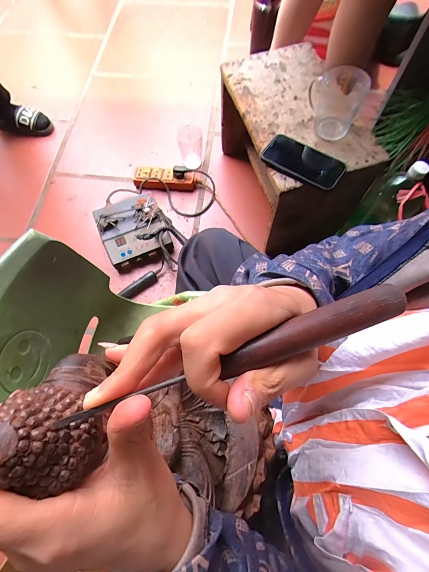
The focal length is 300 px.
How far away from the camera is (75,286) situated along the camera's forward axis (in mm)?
406

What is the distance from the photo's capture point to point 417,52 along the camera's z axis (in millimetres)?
666

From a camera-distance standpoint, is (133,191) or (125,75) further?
(125,75)

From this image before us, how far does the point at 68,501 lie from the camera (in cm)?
13.6

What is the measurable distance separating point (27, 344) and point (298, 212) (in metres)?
0.578

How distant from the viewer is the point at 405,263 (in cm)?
23.7

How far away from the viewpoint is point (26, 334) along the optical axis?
1.126 feet

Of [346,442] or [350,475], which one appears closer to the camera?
[350,475]

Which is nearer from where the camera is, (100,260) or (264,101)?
(264,101)

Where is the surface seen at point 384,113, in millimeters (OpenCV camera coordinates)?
(426, -433, 749)

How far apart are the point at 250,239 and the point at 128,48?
959 mm

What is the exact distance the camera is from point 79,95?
1.084 metres

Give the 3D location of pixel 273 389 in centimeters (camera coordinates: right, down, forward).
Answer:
(2.9, 5.2, 14.8)

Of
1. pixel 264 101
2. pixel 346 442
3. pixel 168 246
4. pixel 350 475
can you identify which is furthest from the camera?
pixel 168 246

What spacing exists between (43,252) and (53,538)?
29.6cm

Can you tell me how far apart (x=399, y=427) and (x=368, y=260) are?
15.2 cm

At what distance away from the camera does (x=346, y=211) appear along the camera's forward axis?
0.714 metres

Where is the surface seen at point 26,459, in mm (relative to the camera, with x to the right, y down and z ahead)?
(-77, 71, 123)

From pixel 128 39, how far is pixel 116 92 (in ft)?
0.812

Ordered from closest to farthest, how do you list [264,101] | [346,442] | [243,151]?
[346,442] → [264,101] → [243,151]

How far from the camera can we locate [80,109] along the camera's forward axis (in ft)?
3.491

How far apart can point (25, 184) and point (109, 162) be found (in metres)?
0.274

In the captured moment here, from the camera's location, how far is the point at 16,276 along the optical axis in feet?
1.064
